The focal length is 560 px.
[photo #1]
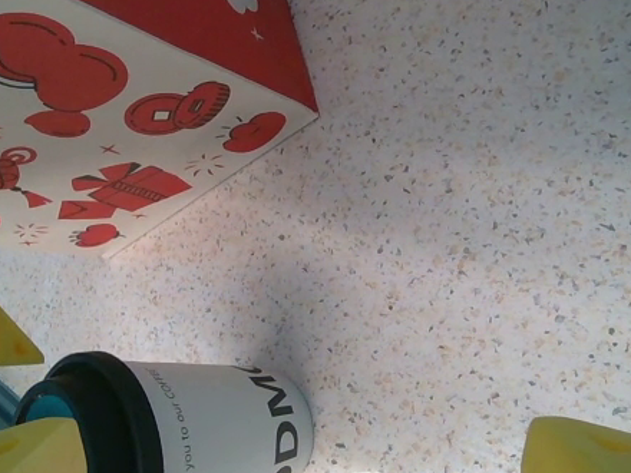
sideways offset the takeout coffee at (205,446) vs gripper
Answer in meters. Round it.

left: 0.04

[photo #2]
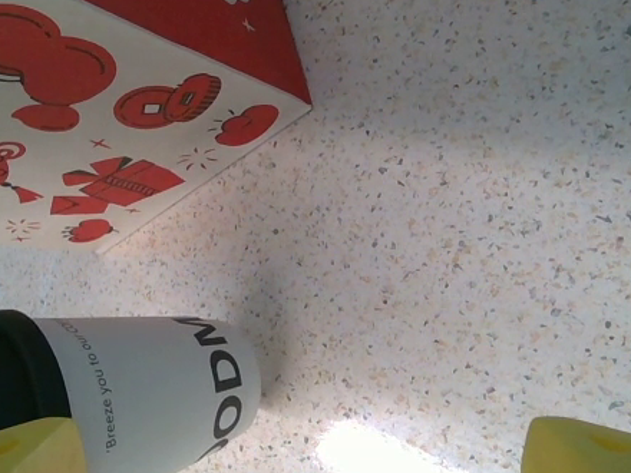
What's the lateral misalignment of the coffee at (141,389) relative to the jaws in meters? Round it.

left: 0.06

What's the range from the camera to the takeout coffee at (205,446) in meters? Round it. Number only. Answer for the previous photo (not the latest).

0.22

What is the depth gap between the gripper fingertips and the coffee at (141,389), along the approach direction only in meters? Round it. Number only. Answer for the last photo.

0.09

